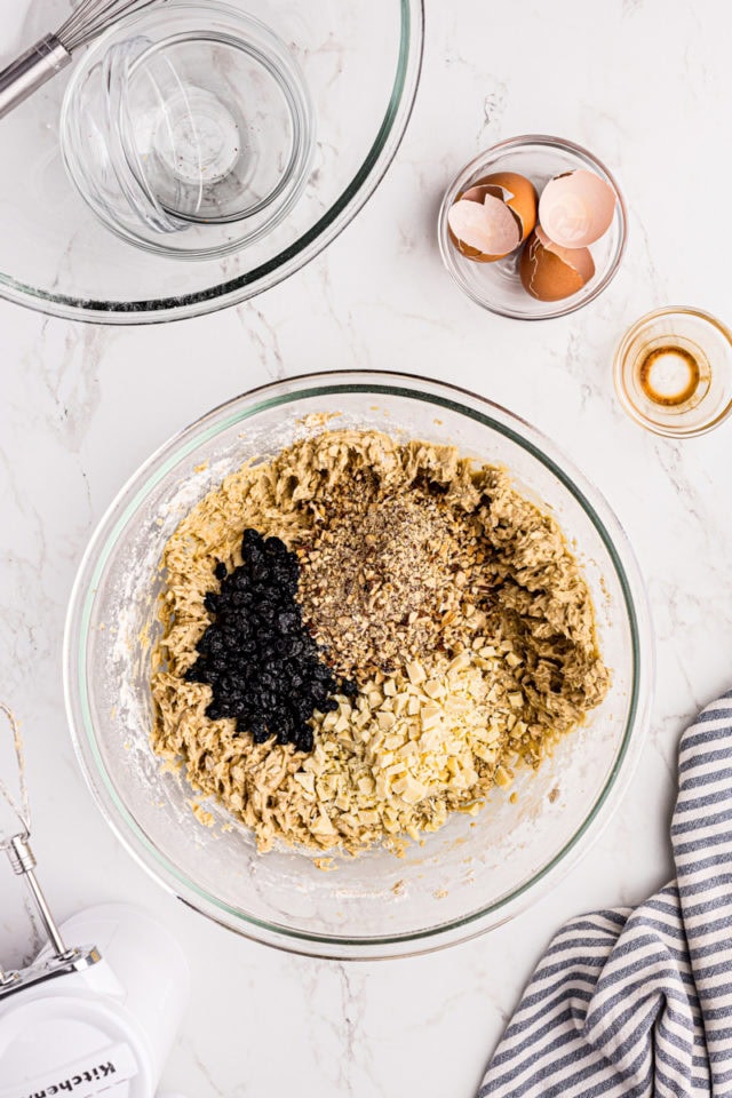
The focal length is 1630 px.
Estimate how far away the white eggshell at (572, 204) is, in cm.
86.1
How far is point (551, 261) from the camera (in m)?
0.865
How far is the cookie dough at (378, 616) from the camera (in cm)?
87.4
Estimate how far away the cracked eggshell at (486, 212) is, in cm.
85.6
